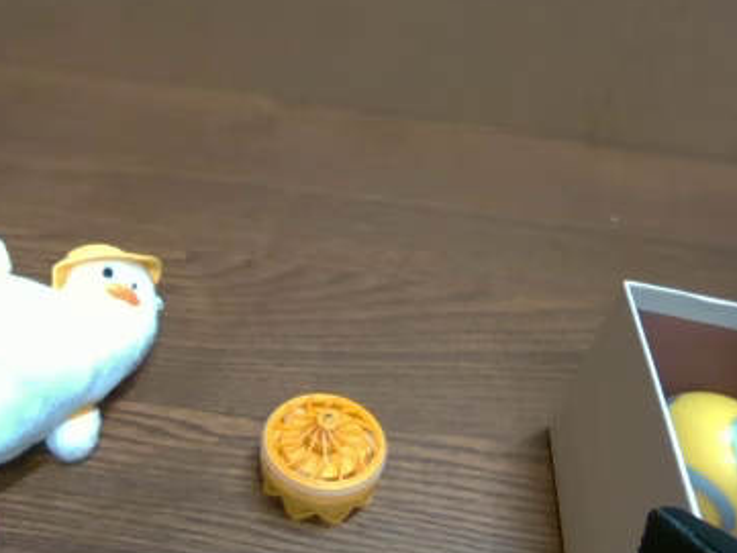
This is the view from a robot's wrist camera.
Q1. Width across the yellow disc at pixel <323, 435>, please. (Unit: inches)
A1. 1.9 inches

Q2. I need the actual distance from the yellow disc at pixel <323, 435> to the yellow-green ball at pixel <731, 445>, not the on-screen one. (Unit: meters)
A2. 0.159 meters

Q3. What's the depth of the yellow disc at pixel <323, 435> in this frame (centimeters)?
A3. 27.6 centimeters

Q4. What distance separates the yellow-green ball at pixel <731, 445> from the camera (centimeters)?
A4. 25.3 centimeters

